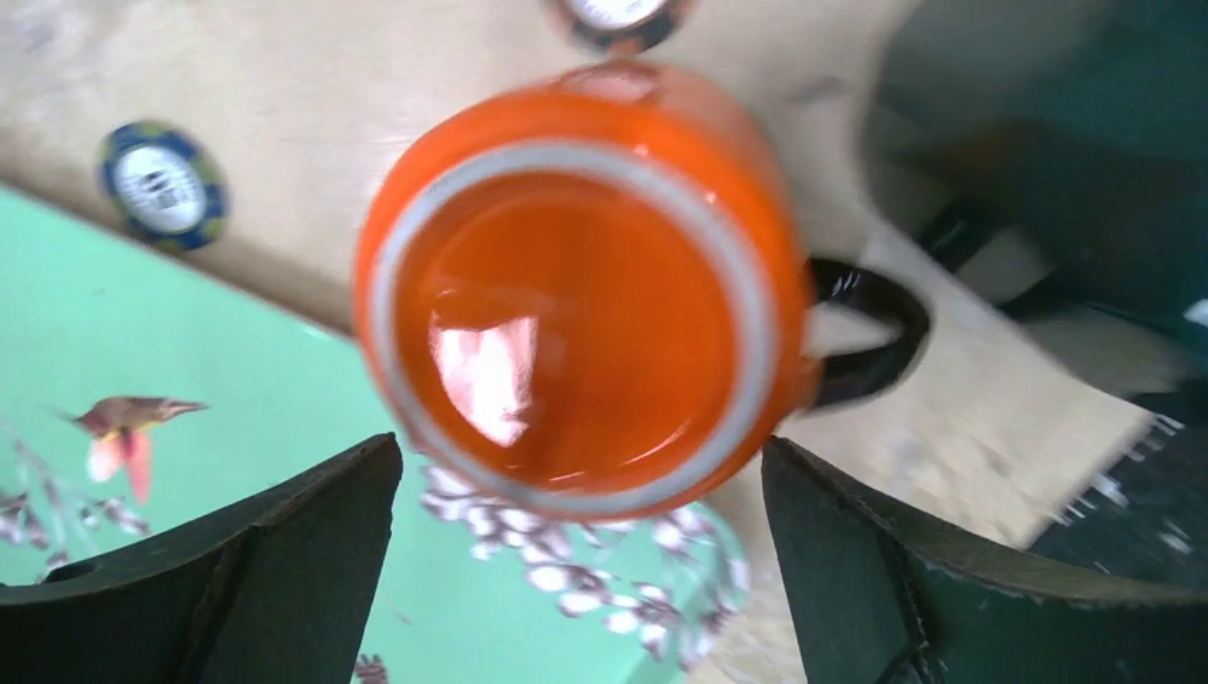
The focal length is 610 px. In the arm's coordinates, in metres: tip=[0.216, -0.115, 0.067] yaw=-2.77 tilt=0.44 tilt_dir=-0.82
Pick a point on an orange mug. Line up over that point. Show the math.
Orange mug: pixel (584, 291)
Going straight down, the gripper lands at: (580, 447)
Error right in the picture ≈ 0.006 m
Error up in the picture ≈ 0.047 m
Picture right, in the arm's axes = (cos(yaw), sin(yaw)) = (cos(-2.77), sin(-2.77)) = (-0.932, -0.363)
Picture up, in the arm's axes = (-sin(yaw), cos(yaw)) = (0.363, -0.932)
Move = error right * picture right + error up * picture up = 0.006 * (-0.932, -0.363) + 0.047 * (0.363, -0.932) = (0.011, -0.046) m
New position = tip + move = (0.216, -0.115) + (0.011, -0.046) = (0.227, -0.161) m
Distance to move = sqrt(0.011^2 + (-0.046)^2) = 0.047 m
Lined up before the move (within 0.02 m)? 0.047 >= 0.02, so no
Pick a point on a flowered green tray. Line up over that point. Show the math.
Flowered green tray: pixel (161, 374)
Going straight down, the gripper lands at: (580, 447)
Error right in the picture ≈ -0.166 m
Error up in the picture ≈ -0.020 m, ignoring height (the point only appears above the landing spot because of the viewpoint)
Picture right, in the arm's axes = (cos(yaw), sin(yaw)) = (cos(-2.77), sin(-2.77)) = (-0.932, -0.363)
Picture up, in the arm's axes = (-sin(yaw), cos(yaw)) = (0.363, -0.932)
Move = error right * picture right + error up * picture up = -0.166 * (-0.932, -0.363) + (-0.020) * (0.363, -0.932) = (0.147, 0.079) m
New position = tip + move = (0.216, -0.115) + (0.147, 0.079) = (0.363, -0.036) m
Distance to move = sqrt(0.147^2 + 0.079^2) = 0.167 m
Lined up before the move (within 0.02 m)? 0.167 >= 0.02, so no
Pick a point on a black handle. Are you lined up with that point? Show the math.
Black handle: pixel (862, 371)
Going straight down, the gripper lands at: (580, 447)
Error right in the picture ≈ 0.077 m
Error up in the picture ≈ -0.001 m
Picture right, in the arm's axes = (cos(yaw), sin(yaw)) = (cos(-2.77), sin(-2.77)) = (-0.932, -0.363)
Picture up, in the arm's axes = (-sin(yaw), cos(yaw)) = (0.363, -0.932)
Move = error right * picture right + error up * picture up = 0.077 * (-0.932, -0.363) + (-0.001) * (0.363, -0.932) = (-0.072, -0.027) m
New position = tip + move = (0.216, -0.115) + (-0.072, -0.027) = (0.144, -0.142) m
Distance to move = sqrt((-0.072)^2 + (-0.027)^2) = 0.077 m
Lined up (within 0.02 m)? 0.077 >= 0.02, so no
